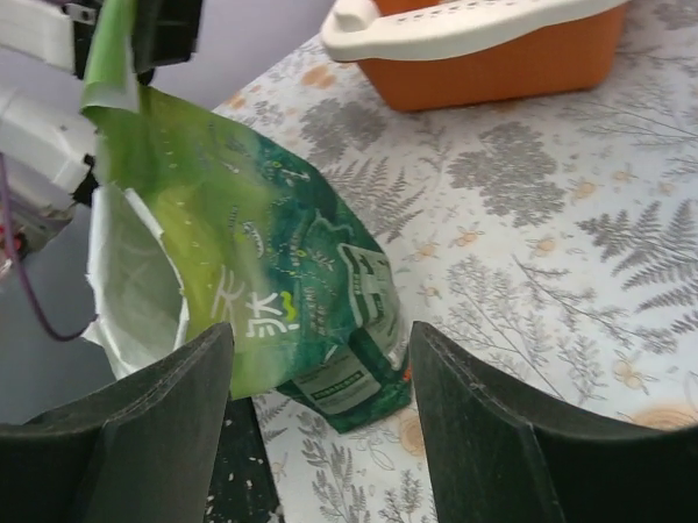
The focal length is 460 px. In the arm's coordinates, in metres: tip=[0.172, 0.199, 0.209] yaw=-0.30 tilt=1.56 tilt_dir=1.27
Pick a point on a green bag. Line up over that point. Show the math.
Green bag: pixel (272, 258)
Where the gripper would land: (465, 480)
Error right in the picture ≈ -0.064 m
Error up in the picture ≈ 0.101 m
Picture right, in the arm's axes = (cos(yaw), sin(yaw)) = (cos(-0.30), sin(-0.30)) = (0.955, -0.296)
Picture up, in the arm's axes = (-sin(yaw), cos(yaw)) = (0.296, 0.955)
Move = error right · picture right + error up · picture up = -0.064 · (0.955, -0.296) + 0.101 · (0.296, 0.955) = (-0.031, 0.115) m
Target = tip + move = (0.172, 0.199) + (-0.031, 0.115) = (0.141, 0.314) m
Distance to move = √((-0.031)² + 0.115²) = 0.119 m
Lined up before moving (within 0.02 m)? 0.119 ≥ 0.02, so no
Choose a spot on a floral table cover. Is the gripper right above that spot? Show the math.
Floral table cover: pixel (533, 221)
Where the gripper would land: (465, 480)
Error right in the picture ≈ 0.091 m
Error up in the picture ≈ 0.182 m
Picture right, in the arm's axes = (cos(yaw), sin(yaw)) = (cos(-0.30), sin(-0.30)) = (0.955, -0.296)
Picture up, in the arm's axes = (-sin(yaw), cos(yaw)) = (0.296, 0.955)
Move = error right · picture right + error up · picture up = 0.091 · (0.955, -0.296) + 0.182 · (0.296, 0.955) = (0.141, 0.147) m
Target = tip + move = (0.172, 0.199) + (0.141, 0.147) = (0.313, 0.346) m
Distance to move = √(0.141² + 0.147²) = 0.204 m
Lined up (within 0.02 m)? 0.204 ≥ 0.02, so no
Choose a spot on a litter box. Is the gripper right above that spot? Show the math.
Litter box: pixel (433, 47)
Where the gripper would land: (465, 480)
Error right in the picture ≈ 0.060 m, after correcting for the viewing angle (in raw pixels, the point is left of the landing spot)
Error up in the picture ≈ 0.300 m
Picture right, in the arm's axes = (cos(yaw), sin(yaw)) = (cos(-0.30), sin(-0.30)) = (0.955, -0.296)
Picture up, in the arm's axes = (-sin(yaw), cos(yaw)) = (0.296, 0.955)
Move = error right · picture right + error up · picture up = 0.060 · (0.955, -0.296) + 0.300 · (0.296, 0.955) = (0.146, 0.269) m
Target = tip + move = (0.172, 0.199) + (0.146, 0.269) = (0.318, 0.468) m
Distance to move = √(0.146² + 0.269²) = 0.306 m
Lined up (within 0.02 m)? 0.306 ≥ 0.02, so no
